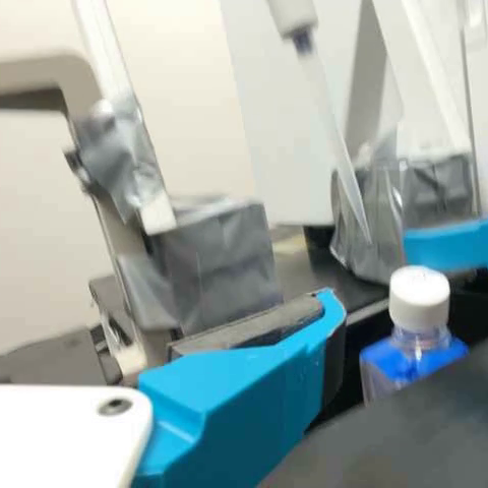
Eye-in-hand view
- the white cap_width: 0.04 m
- straight-line distance the small bottle at (414,340) to the white cap at (420,298): 0.04 m
- the white cap camera depth: 0.29 m
